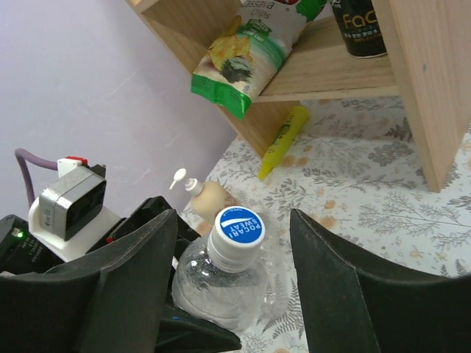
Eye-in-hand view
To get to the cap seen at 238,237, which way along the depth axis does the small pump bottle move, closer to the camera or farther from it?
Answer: closer
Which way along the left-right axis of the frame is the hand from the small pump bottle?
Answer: right
